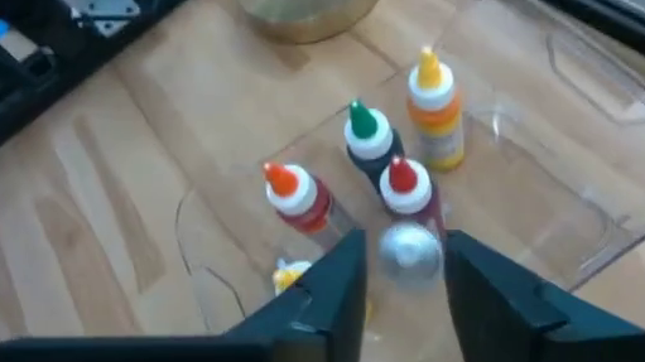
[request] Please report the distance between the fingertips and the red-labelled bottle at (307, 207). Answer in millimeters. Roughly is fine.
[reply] About 141mm
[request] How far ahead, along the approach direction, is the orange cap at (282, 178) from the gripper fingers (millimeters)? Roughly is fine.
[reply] About 118mm
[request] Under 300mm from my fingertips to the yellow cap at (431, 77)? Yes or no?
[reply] Yes
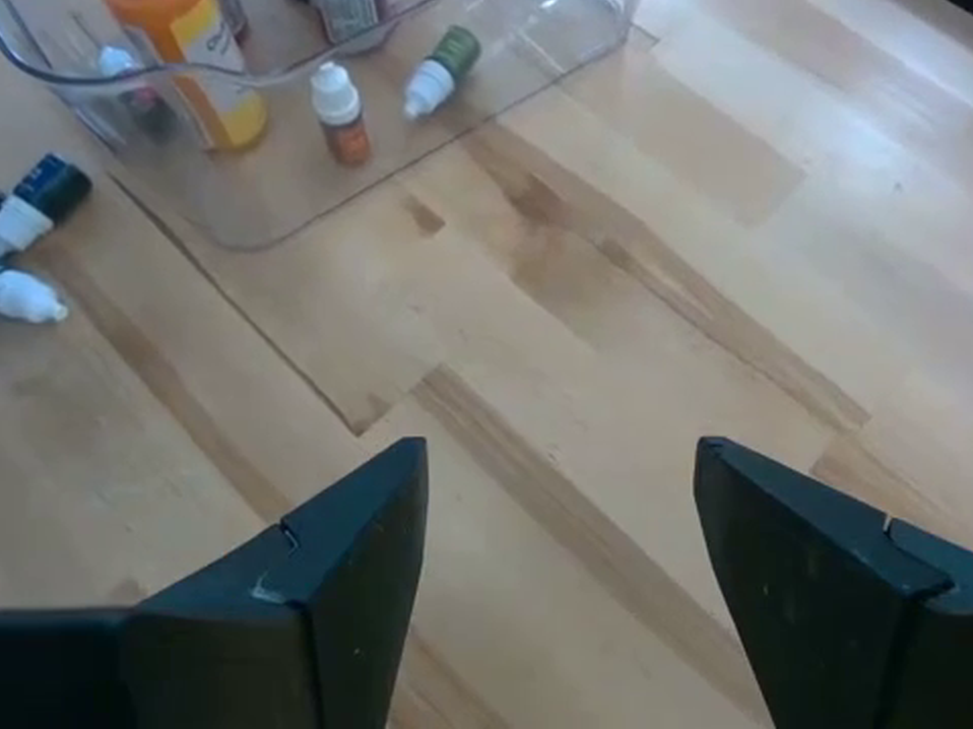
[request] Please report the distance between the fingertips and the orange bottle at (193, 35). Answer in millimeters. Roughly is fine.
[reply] About 224mm
